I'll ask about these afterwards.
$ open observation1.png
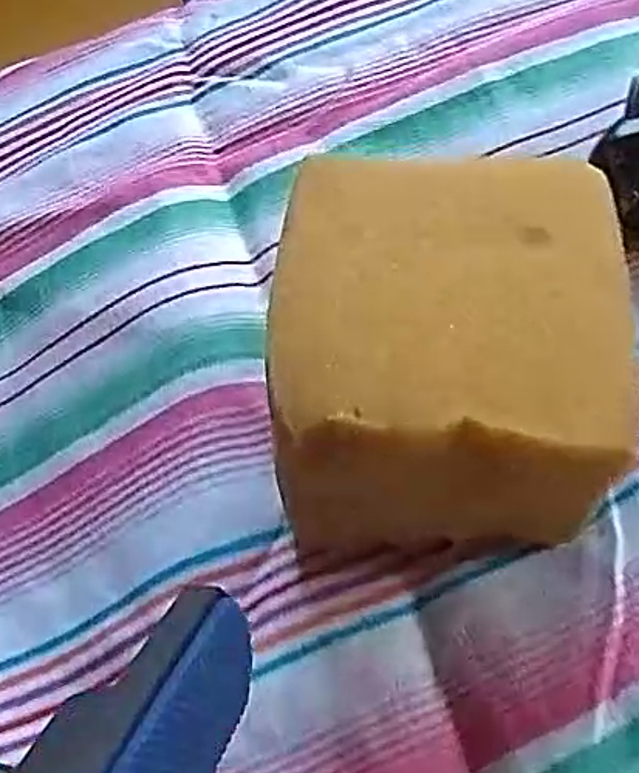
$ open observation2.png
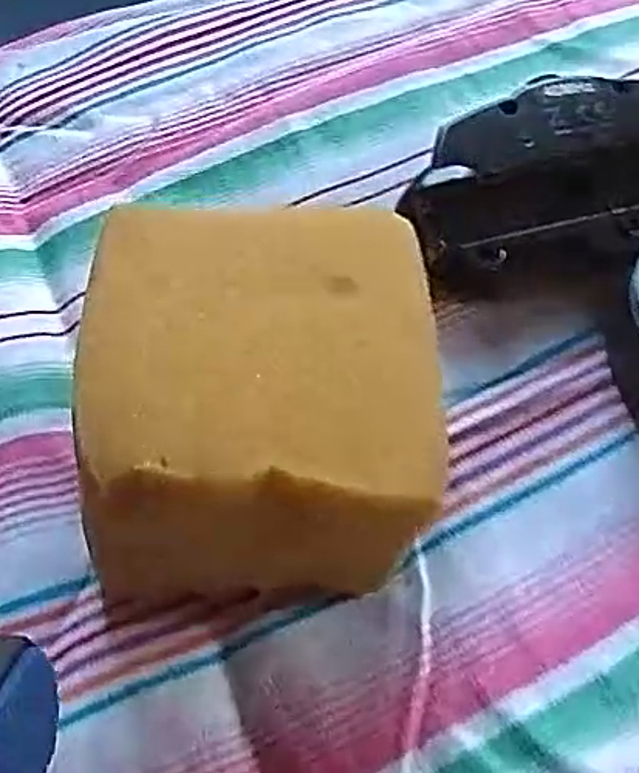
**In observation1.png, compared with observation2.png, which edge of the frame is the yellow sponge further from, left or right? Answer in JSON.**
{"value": "left"}

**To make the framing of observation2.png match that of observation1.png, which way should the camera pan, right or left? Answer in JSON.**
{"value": "left"}

